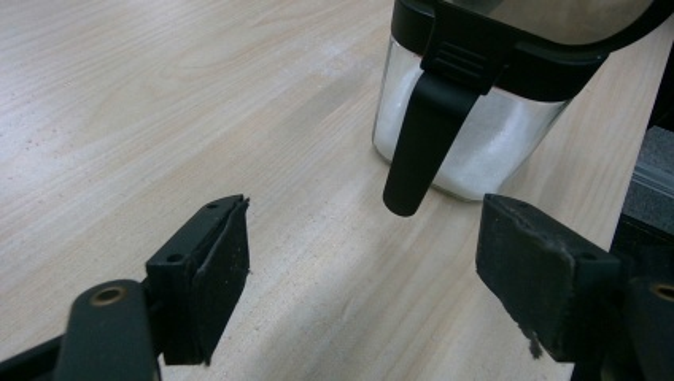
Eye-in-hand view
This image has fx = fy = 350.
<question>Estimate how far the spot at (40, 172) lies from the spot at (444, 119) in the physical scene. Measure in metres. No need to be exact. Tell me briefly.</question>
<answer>Roughly 0.19 m.</answer>
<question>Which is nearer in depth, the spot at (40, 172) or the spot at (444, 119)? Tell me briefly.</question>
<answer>The spot at (444, 119), it seems.</answer>
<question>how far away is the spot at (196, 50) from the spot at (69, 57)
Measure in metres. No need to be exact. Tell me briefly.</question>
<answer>They're about 0.08 m apart.</answer>
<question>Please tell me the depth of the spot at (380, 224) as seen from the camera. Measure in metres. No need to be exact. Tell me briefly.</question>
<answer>Looks like 0.16 m.</answer>
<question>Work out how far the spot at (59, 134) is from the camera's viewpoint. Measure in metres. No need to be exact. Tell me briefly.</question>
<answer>The spot at (59, 134) sits about 0.18 m away.</answer>
